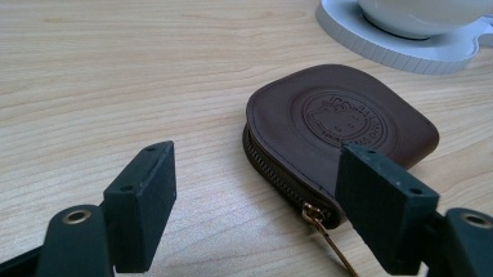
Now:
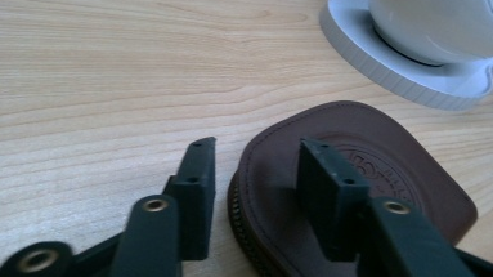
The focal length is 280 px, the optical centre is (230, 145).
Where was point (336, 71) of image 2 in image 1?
[330, 52]
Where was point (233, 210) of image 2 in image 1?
[246, 142]
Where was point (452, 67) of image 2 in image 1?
[440, 38]
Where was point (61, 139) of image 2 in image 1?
[123, 106]
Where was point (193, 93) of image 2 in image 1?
[213, 73]
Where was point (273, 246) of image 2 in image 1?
[272, 150]
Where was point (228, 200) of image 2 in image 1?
[243, 138]
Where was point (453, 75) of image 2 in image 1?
[442, 45]
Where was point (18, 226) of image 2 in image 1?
[104, 154]
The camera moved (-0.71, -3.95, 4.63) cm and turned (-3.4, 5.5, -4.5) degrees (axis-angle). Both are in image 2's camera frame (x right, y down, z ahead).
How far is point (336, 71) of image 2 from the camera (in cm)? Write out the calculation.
Same point in image 1: (330, 52)
Lens distortion: small
Without the rotation = (330, 52) rotated by (3.4, -5.5, 4.5) degrees = (310, 43)
Parallax in y = 43 - 71 = -28 px
Pixels from centre = 43 - 145 = -102 px
Depth = (focal length × move down - pixels from centre × move ahead) / parallax = (280 × (-3.95) - (-102) × 4.63) / (-28) = (-1106 - (-472.26)) / (-28) = -633.74 / (-28) = 22.6 cm
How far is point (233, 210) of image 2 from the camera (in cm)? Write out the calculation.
Same point in image 1: (246, 142)
Lens distortion: small
Without the rotation = (246, 142) rotated by (3.4, -5.5, 4.5) degrees = (220, 126)
Parallax in y = 126 - 210 = -84 px
Pixels from centre = 126 - 145 = -19 px
Depth = (focal length × move down - pixels from centre × move ahead) / parallax = (280 × (-3.95) - (-19) × 4.63) / (-84) = (-1106 - (-87.97)) / (-84) = -1018.03 / (-84) = 12.1 cm
